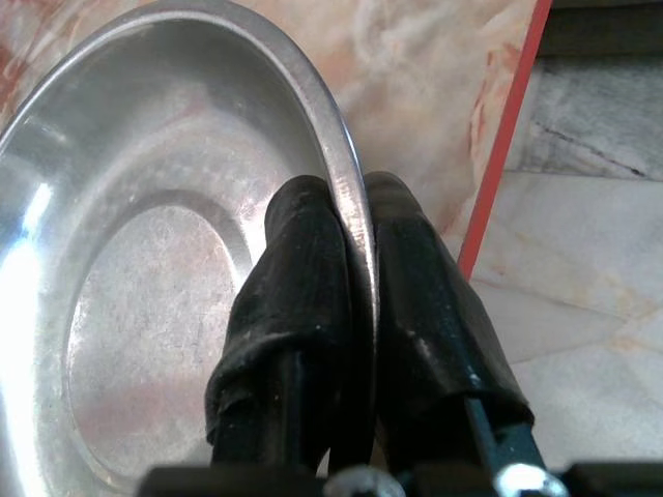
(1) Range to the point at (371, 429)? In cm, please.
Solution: about 6.3 cm
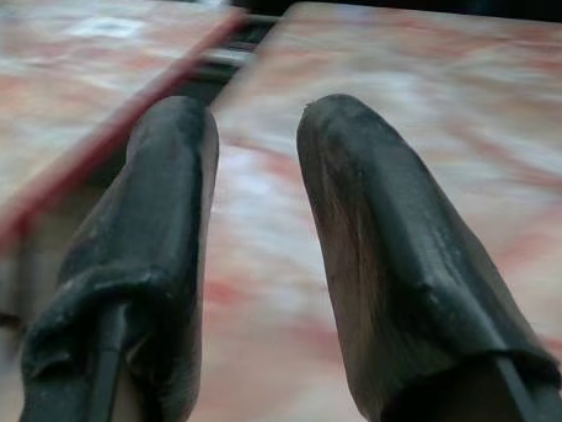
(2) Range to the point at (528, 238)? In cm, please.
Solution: about 34.1 cm
